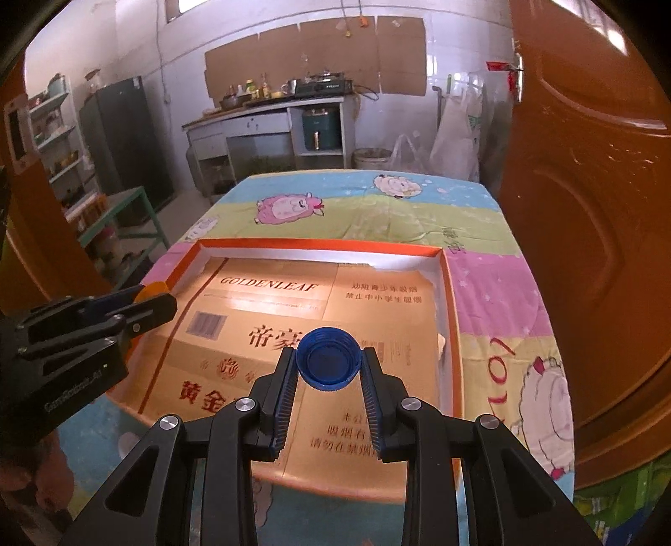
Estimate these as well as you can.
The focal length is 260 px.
which one closer to camera, the blue cap @ column 328, row 359 or the big flat box @ column 447, row 303? Return JSON.
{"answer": "blue cap"}

What is the direct line distance between the blue cap @ column 328, row 359 and point column 258, row 186 (inches)? Return JSON.
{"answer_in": 18.8}

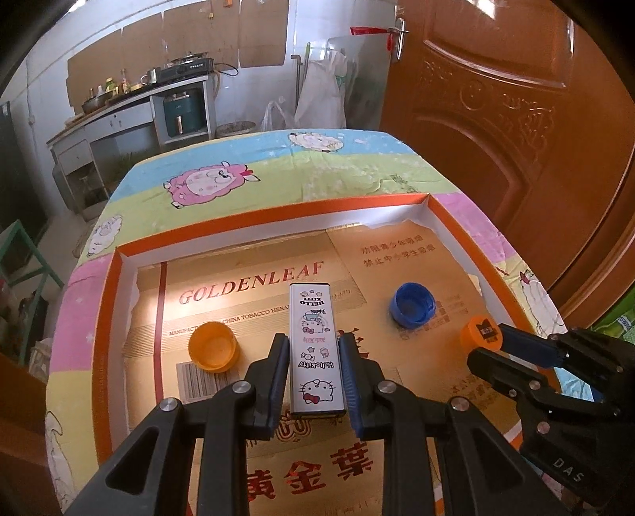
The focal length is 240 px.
which one closer to camera, point column 320, row 115 or the desk @ column 338, row 167? Return JSON.
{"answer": "desk @ column 338, row 167"}

What is the direct line distance between the tray @ column 273, row 215 and point column 257, row 267 (inches)? Return JSON.
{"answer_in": 1.7}

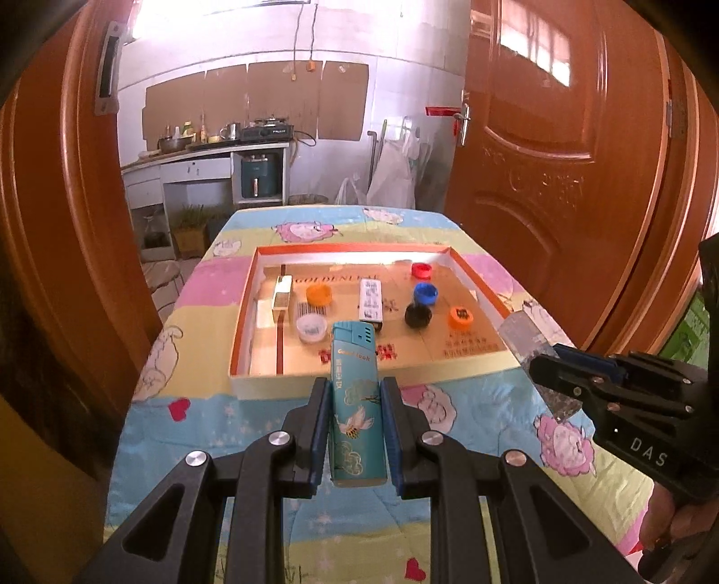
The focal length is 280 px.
which one closer to camera, the table @ column 189, row 400 or the shallow cardboard tray @ column 243, row 324? Return JSON.
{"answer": "table"}

What is the direct line distance between point column 359, row 155 and the table @ column 189, row 400 (inches)? Return JSON.
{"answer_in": 82.1}

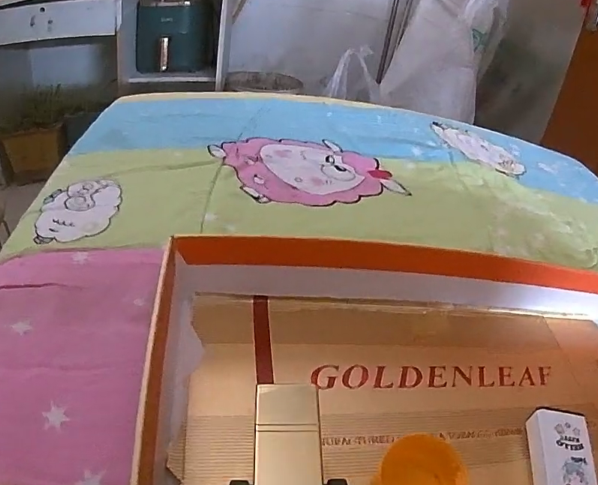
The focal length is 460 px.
which one closer to camera, the orange cap @ column 421, row 481 or point column 542, row 391? Return JSON.
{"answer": "orange cap @ column 421, row 481"}

What is the direct line distance between point column 336, row 216 and the orange cap @ column 421, row 481 (inches)? Return JSON.
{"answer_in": 6.8}

